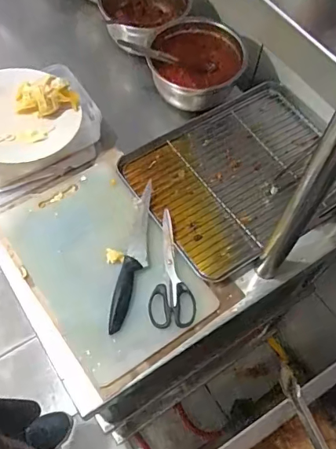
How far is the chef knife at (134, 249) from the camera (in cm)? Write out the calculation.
Edges: (151, 183), (109, 335)
Physical size parallel to the image plane ≈ 26.2 cm
Size in the image = √((151 - 109)² + (335 - 183)²) = 158 px
Focal length ≈ 440 px
Depth = focal length · physical size / size in the image = 440 · 26.2 / 158 = 73.0 cm
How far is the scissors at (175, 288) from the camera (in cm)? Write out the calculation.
Edges: (166, 209), (166, 329)
Physical size parallel to the image plane ≈ 19.7 cm
Size in the image = 329 - 209 = 120 px
Depth = focal length · physical size / size in the image = 440 · 19.7 / 120 = 72.2 cm
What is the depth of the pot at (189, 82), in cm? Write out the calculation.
Edges: (146, 62), (247, 62)
Physical size parallel to the image plane ≈ 20.2 cm
Size in the image = 247 - 146 = 101 px
Depth = focal length · physical size / size in the image = 440 · 20.2 / 101 = 88.0 cm
